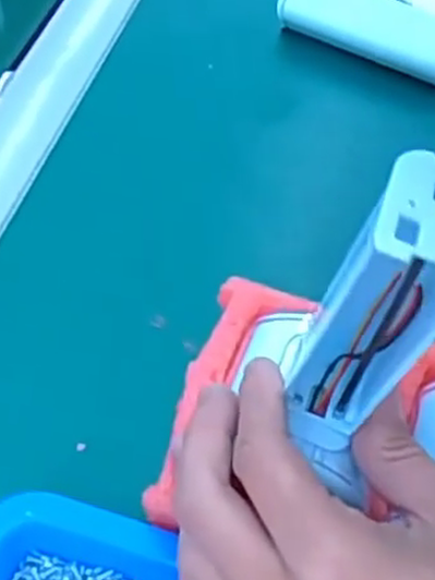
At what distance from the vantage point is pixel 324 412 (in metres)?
0.249

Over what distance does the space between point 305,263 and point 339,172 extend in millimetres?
57

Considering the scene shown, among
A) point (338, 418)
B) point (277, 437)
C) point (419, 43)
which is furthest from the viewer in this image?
point (419, 43)

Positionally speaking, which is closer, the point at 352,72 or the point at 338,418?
the point at 338,418

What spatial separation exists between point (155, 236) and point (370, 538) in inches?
11.49

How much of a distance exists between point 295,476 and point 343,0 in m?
0.306

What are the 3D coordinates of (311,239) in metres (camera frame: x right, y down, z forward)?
(0.055, -0.030, 0.470)

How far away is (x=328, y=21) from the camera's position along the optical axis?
1.425 ft

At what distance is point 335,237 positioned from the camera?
47.0cm

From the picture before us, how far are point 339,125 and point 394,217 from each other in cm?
28.7

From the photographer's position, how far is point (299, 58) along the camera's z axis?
0.456 meters

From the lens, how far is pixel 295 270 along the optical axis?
47.5 cm

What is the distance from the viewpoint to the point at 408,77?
0.444m

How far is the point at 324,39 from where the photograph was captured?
44.4cm

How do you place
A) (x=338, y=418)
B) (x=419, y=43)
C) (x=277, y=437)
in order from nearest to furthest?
(x=277, y=437), (x=338, y=418), (x=419, y=43)

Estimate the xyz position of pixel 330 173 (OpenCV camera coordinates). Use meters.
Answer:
(0.065, -0.067, 0.458)

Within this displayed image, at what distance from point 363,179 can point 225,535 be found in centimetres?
28.7

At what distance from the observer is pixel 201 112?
0.448m

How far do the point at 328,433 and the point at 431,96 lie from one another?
10.33 inches

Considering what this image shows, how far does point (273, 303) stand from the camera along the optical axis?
302mm

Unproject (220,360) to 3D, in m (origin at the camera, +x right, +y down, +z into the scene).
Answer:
(0.001, 0.025, 0.288)

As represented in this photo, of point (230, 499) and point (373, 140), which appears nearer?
point (230, 499)

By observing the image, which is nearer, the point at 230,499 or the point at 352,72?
the point at 230,499
